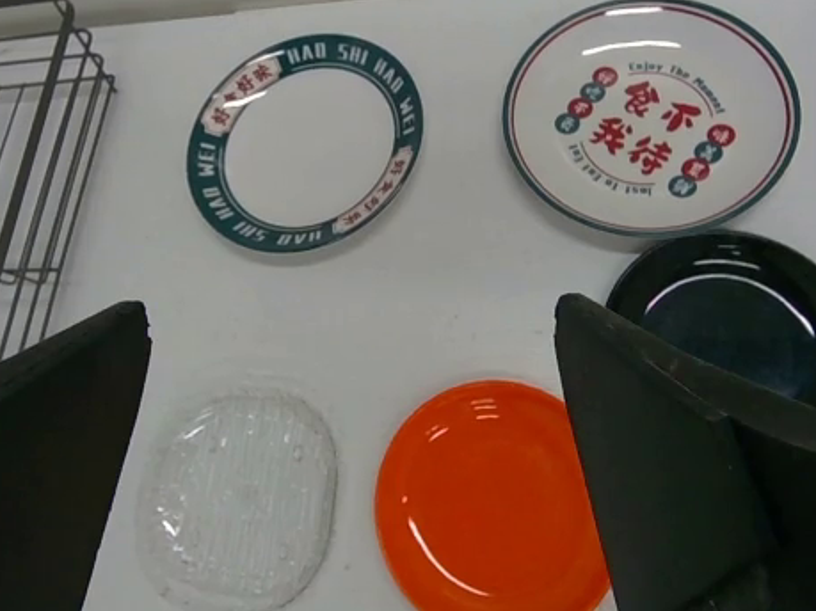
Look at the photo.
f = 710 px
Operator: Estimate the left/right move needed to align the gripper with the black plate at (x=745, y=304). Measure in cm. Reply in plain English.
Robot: The sideways correction needed to align the end effector with the black plate at (x=745, y=304) is 24.3 centimeters to the right.
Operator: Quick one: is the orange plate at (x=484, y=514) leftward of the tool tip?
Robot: no
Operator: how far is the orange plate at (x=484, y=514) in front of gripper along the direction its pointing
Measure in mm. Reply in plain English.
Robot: Depth-wise, along the approach, the orange plate at (x=484, y=514) lies in front of the fingers by 58 millimeters.
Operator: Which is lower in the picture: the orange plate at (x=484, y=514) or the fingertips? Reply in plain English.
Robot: In the picture, the orange plate at (x=484, y=514) appears lower than the fingertips.
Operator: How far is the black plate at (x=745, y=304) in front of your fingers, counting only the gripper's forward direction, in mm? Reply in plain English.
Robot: To be level with the black plate at (x=745, y=304), the gripper must still advance 163 millimeters.
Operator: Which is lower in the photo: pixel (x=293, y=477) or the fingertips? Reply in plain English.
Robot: Pixel (x=293, y=477) is lower in the photo.
